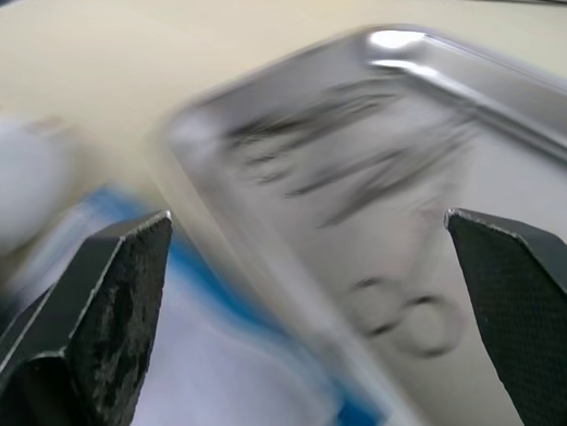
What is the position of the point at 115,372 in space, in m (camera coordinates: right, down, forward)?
(-0.026, 0.025, 0.066)

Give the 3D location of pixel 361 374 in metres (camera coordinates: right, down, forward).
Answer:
(0.026, 0.053, 0.144)

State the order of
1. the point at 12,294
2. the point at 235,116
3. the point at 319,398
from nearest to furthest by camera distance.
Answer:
the point at 319,398 → the point at 12,294 → the point at 235,116

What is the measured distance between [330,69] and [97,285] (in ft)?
0.845

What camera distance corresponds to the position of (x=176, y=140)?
0.828 ft

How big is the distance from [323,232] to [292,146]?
70 millimetres

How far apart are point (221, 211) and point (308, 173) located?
53mm

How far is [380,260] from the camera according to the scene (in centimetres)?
18.9

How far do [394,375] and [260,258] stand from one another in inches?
2.95

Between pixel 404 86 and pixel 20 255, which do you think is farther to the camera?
pixel 404 86

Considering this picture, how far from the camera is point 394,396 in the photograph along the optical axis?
138mm

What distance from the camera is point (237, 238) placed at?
0.203m

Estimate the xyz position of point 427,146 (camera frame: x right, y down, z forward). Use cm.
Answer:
(8.0, -3.7, 24.0)

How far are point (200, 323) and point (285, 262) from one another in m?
0.044

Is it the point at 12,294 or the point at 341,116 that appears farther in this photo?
the point at 341,116

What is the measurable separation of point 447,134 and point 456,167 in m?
0.029

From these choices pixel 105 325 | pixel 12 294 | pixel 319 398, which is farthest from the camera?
pixel 12 294

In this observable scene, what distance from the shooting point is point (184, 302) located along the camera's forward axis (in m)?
0.172

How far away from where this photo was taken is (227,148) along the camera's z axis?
0.251 m

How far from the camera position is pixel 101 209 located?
8.06 inches

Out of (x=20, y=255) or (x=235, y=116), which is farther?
(x=235, y=116)

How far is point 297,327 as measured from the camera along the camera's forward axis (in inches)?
6.24

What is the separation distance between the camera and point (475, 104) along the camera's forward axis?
0.863 ft
